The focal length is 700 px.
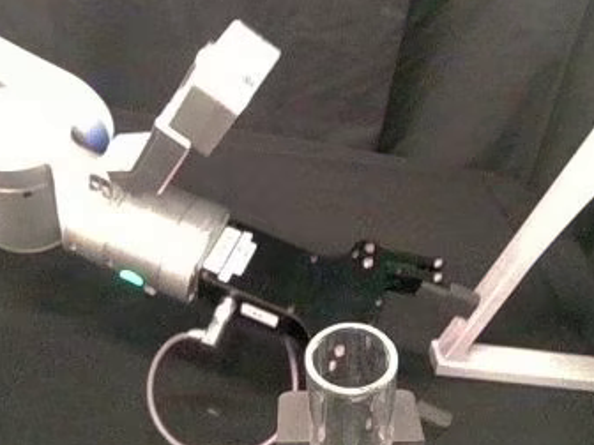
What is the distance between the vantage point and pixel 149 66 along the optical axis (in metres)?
0.795

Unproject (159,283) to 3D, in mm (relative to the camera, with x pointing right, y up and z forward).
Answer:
(-75, -33, 381)

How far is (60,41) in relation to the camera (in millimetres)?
783

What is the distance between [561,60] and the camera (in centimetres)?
76.7

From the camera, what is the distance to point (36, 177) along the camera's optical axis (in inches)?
14.42

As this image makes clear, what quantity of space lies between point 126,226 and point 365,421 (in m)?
0.244

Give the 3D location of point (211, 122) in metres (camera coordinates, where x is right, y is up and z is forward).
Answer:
(-0.034, 0.040, 0.278)

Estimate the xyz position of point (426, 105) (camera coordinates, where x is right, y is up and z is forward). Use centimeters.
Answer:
(15.2, 13.8, 81.2)

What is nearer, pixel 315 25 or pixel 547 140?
pixel 315 25

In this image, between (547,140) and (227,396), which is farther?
(547,140)

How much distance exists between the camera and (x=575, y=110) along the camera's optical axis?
796mm

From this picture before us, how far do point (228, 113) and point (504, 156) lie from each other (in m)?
0.637

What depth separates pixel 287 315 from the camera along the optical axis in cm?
37.1

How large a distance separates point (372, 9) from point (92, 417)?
1.677ft

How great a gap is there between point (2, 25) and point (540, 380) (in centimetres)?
67.1

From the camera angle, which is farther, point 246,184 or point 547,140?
point 547,140

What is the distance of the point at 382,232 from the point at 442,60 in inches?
9.07

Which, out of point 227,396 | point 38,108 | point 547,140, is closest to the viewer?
point 38,108

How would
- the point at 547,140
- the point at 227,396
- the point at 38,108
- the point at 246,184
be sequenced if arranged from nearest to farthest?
the point at 38,108 → the point at 227,396 → the point at 246,184 → the point at 547,140

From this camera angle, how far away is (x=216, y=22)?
0.759 m

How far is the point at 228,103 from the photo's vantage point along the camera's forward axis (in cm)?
26.8

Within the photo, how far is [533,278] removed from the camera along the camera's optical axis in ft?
2.204

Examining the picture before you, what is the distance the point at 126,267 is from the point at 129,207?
34mm
